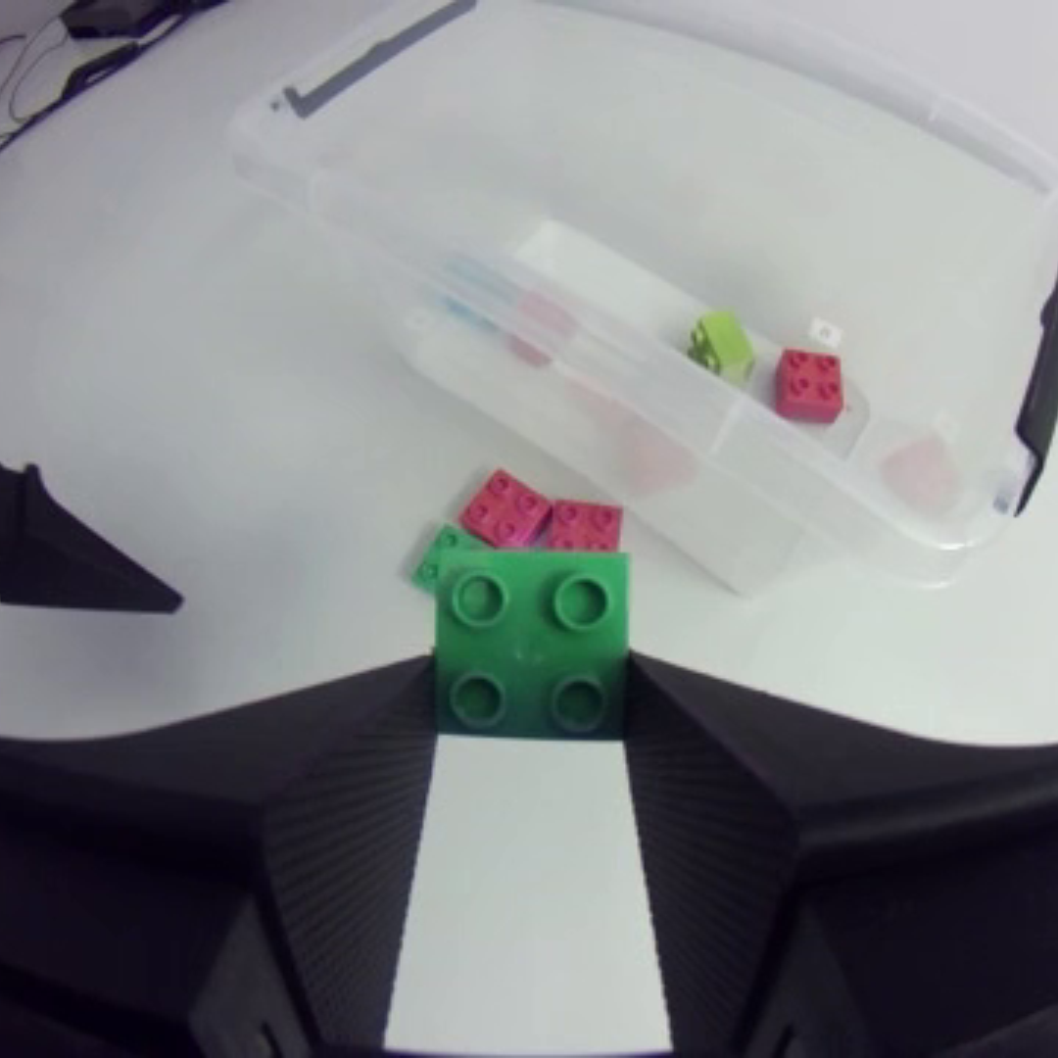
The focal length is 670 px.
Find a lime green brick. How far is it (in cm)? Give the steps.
Position in the image: (721, 342)
Edges: (697, 321), (752, 375)
Span in pixels = sqrt((752 - 697)^2 + (375 - 321)^2) = 77 px
Actual span ≈ 3.8 cm
Depth = focal length * actual span / span in pixels = 670 * 3.8 / 77 = 33.1 cm
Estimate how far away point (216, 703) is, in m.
0.301
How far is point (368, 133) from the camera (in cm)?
25.5
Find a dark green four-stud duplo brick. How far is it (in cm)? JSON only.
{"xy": [533, 630], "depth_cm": 10.1}
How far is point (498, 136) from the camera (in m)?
0.316
